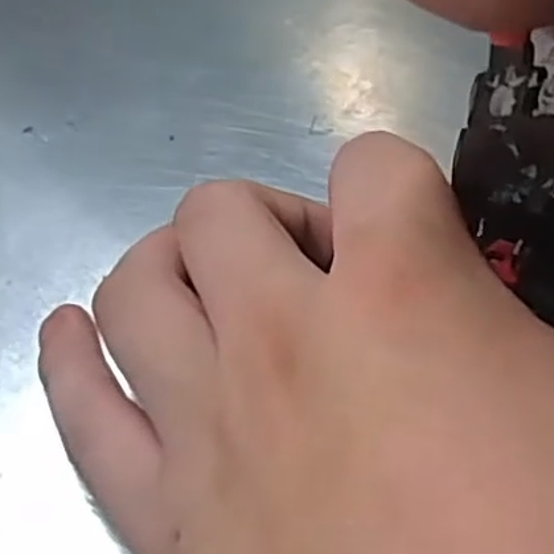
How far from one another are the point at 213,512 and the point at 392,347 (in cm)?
4.2

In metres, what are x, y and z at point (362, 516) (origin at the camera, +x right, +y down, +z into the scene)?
(0.012, 0.033, 0.118)

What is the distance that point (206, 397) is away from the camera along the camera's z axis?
15.2cm

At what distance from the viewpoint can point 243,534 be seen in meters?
0.134

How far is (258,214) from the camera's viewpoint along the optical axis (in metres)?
0.174

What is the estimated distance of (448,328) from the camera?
130mm

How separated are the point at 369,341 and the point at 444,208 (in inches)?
1.42

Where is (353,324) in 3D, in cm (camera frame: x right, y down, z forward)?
(1.2, 0.7, 13.5)

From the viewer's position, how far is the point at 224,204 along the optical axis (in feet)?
0.572

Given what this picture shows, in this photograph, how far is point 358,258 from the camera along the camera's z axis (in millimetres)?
145

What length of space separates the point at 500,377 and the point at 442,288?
1.8 centimetres

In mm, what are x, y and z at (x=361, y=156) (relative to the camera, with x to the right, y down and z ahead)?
(18, -26, 175)

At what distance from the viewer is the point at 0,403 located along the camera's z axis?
50.1 centimetres

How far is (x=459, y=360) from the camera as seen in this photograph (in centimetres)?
12.5

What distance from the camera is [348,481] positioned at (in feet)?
0.400

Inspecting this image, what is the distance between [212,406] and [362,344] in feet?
0.111
